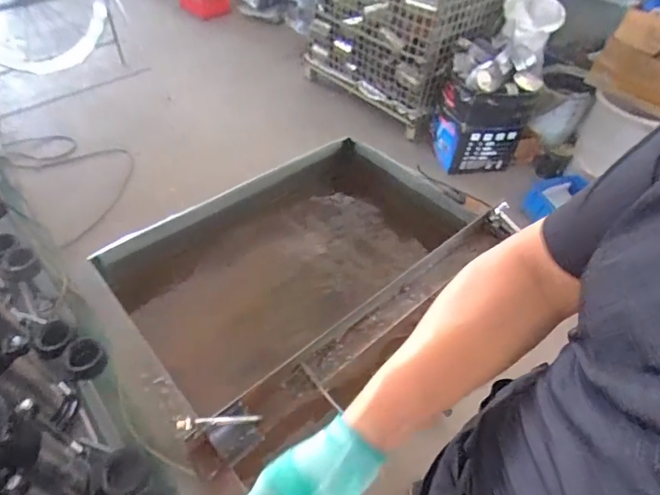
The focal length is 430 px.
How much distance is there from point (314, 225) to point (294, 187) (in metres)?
0.11

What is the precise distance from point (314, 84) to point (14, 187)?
172.9 cm

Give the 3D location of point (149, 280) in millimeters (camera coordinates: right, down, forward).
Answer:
(-375, 68, 863)

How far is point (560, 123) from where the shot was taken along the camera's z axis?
81.56 inches

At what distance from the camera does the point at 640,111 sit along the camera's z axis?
1.73 metres

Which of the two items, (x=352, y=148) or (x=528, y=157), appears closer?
(x=352, y=148)

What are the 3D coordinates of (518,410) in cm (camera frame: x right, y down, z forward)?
(16.1, 14.0, 37.2)

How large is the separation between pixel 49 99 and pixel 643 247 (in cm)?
279.4

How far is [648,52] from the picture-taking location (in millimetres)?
1699

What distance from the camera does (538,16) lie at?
75.07 inches

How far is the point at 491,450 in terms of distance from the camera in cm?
37.5

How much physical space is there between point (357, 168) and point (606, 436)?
2.865 feet

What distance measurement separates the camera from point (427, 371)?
38.3 centimetres

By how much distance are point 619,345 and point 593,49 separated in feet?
8.52

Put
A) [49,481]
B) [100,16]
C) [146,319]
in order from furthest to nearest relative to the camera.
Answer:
1. [100,16]
2. [146,319]
3. [49,481]

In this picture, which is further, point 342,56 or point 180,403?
point 342,56

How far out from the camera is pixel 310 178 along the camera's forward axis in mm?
1059

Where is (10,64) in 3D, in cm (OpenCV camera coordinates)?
(-158.0, -90.4, 204.3)

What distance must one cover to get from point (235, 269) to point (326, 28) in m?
1.74

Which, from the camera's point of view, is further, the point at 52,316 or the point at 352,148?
the point at 52,316

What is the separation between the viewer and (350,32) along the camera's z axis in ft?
7.22

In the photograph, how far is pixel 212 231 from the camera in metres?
0.94

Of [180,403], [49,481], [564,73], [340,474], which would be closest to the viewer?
[340,474]
